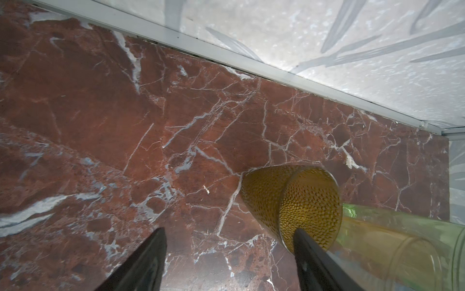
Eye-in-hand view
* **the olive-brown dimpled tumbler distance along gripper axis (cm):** 4
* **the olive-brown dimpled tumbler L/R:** right
